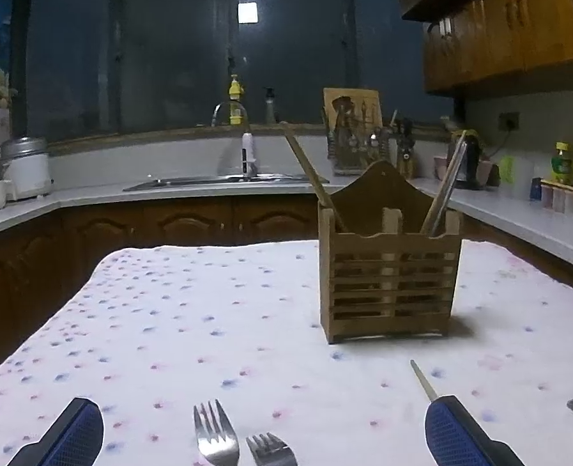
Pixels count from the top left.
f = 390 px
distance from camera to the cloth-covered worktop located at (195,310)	482 mm
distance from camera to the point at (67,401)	287 mm
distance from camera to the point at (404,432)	261 mm
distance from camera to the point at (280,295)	526 mm
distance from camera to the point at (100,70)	2000 mm
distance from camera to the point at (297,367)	357 mm
